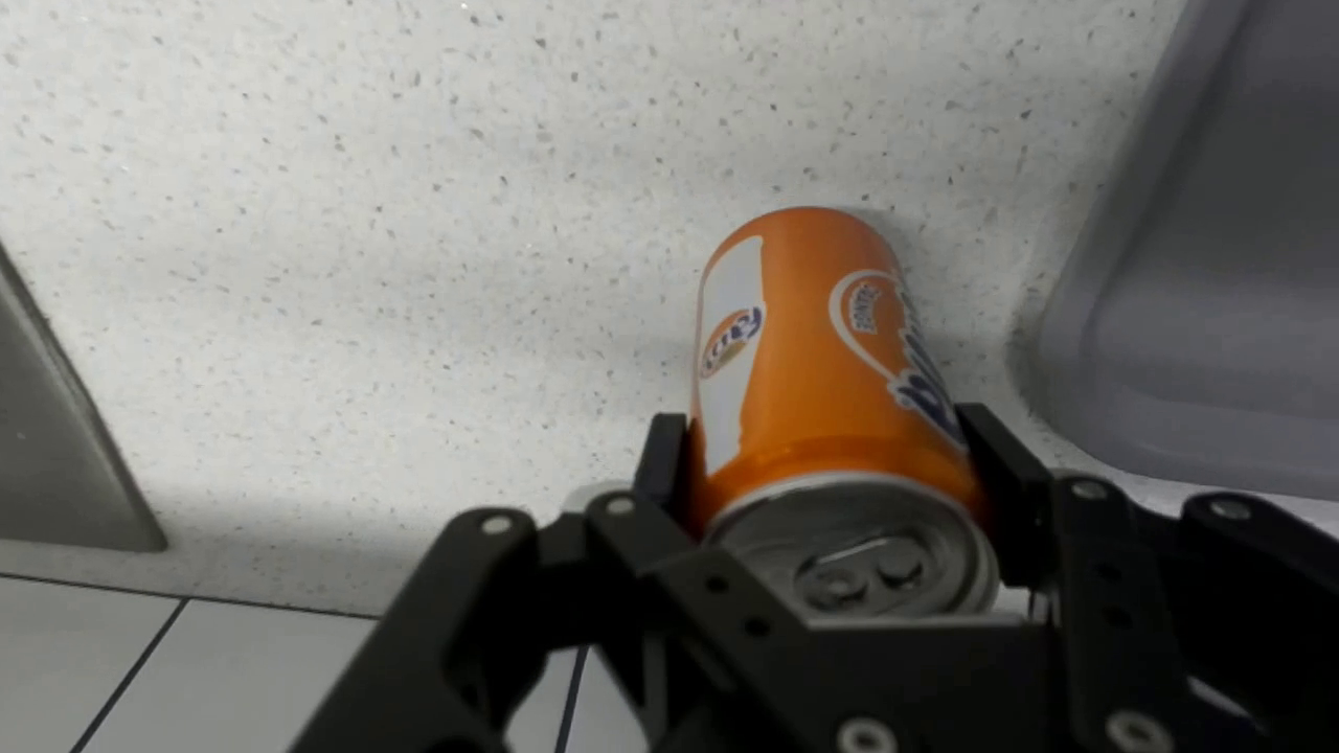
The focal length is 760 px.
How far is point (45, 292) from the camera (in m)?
0.270
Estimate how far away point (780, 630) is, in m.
0.084
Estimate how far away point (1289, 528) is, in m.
0.112
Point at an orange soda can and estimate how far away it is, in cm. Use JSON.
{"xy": [834, 489], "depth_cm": 13.0}
